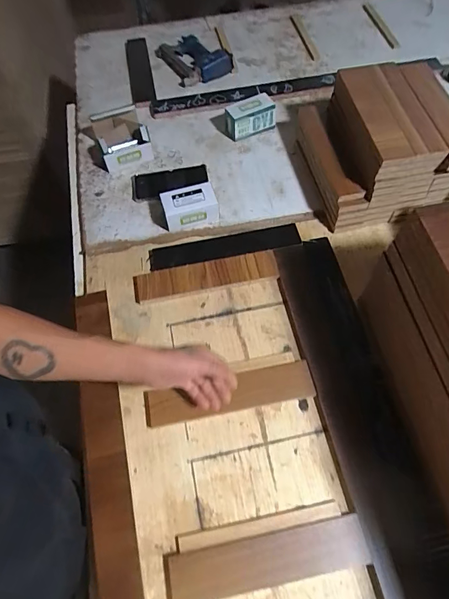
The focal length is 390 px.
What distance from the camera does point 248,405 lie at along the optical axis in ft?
2.082

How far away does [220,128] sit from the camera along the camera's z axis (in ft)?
3.070

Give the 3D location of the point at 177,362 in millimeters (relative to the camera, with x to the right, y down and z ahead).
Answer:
(-62, 84, 517)

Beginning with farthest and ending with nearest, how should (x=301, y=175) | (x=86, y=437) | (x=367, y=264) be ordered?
(x=301, y=175)
(x=367, y=264)
(x=86, y=437)

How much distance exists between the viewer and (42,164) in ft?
4.570

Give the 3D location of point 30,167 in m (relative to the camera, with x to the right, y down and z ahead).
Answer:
(-0.704, -0.478, 1.405)

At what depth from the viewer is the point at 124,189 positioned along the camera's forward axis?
2.808ft

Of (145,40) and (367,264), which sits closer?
(367,264)

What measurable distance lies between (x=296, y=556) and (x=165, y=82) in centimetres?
110.9

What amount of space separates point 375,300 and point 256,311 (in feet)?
0.687

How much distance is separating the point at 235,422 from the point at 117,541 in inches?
9.23

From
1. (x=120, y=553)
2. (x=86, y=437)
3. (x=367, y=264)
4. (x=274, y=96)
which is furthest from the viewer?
(x=274, y=96)

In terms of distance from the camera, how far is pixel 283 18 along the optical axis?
111.9cm

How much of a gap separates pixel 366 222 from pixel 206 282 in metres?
0.356

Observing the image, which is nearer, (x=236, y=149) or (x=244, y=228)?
(x=244, y=228)

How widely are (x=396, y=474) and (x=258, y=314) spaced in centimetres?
34.0

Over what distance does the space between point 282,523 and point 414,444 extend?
0.799ft

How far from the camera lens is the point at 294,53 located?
1135mm

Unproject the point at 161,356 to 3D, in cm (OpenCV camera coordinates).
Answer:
(-8.4, 7.6, 51.8)

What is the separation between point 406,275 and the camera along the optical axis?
55.1 cm

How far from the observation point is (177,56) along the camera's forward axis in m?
1.049

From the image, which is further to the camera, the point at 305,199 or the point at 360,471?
the point at 305,199

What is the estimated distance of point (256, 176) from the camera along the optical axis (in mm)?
878
